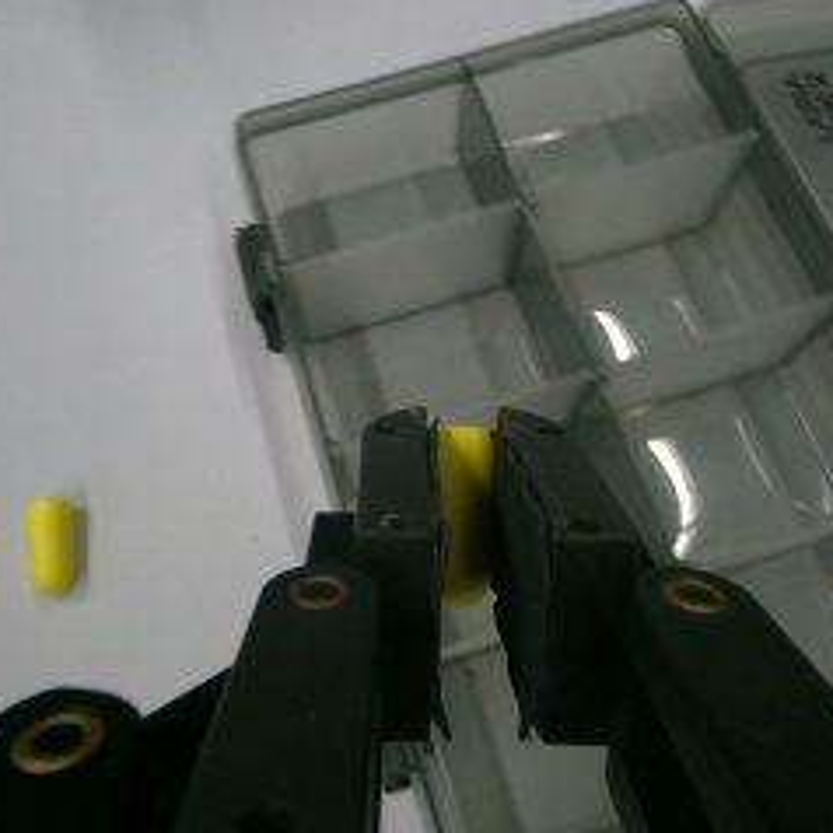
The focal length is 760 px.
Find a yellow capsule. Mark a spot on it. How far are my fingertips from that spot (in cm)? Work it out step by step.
Where the fingertips would meet: pixel (444, 457), depth ≈ 11.2 cm
Yellow capsule: pixel (47, 512), depth ≈ 20.2 cm
Ahead = object depth - fingertip depth = 20.2 - 11.2 = 9.0 cm
Right of the fingertips ≈ -9.8 cm
Down from the fingertips ≈ 2.0 cm
Distance = √(ahead² + right² + down²) = √(9.0² + (-9.8)² + 2.0²) = 13.5 cm
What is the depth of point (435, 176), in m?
0.239
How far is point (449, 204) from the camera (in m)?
0.237
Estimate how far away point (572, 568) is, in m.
0.069
